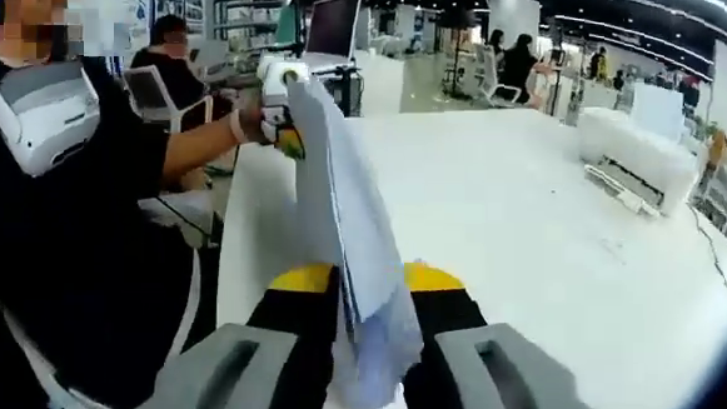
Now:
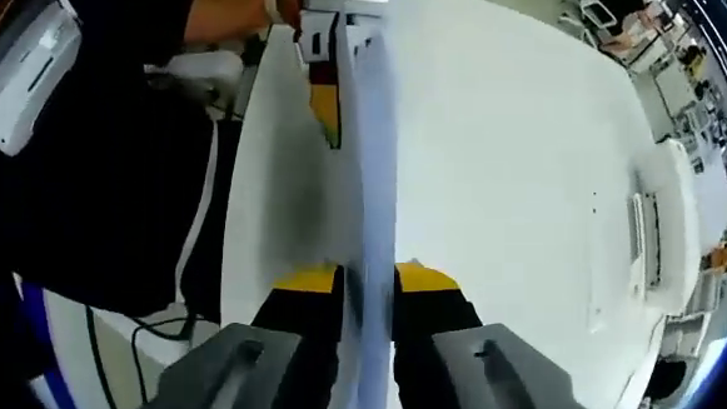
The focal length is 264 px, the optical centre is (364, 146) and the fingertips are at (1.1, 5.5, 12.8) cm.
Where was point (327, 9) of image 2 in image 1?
[277, 103]
